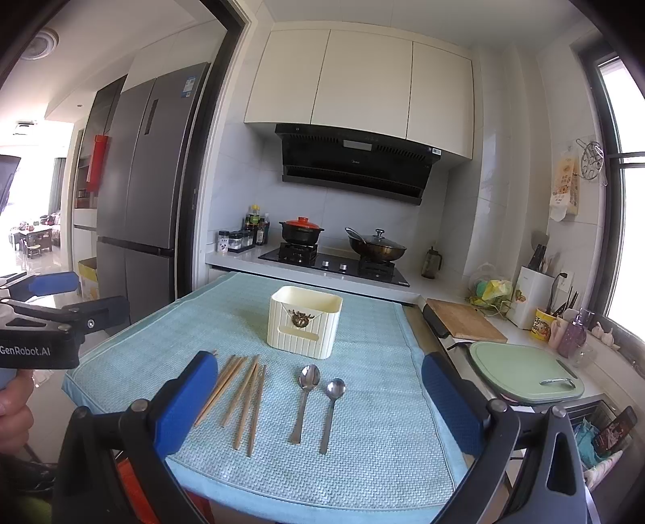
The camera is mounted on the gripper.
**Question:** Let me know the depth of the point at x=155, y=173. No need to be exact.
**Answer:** The camera is 101 centimetres from the point at x=155, y=173.

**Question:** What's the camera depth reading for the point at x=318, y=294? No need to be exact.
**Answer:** About 66 centimetres from the camera.

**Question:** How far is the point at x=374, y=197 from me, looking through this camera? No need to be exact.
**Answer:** Around 151 centimetres.

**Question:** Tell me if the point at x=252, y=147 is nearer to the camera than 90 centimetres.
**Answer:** No

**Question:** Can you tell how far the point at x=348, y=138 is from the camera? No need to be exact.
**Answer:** The camera is 112 centimetres from the point at x=348, y=138.

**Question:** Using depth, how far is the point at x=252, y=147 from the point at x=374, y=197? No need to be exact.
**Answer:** Around 84 centimetres, point to point.

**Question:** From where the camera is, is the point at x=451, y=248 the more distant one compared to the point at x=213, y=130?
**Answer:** Yes

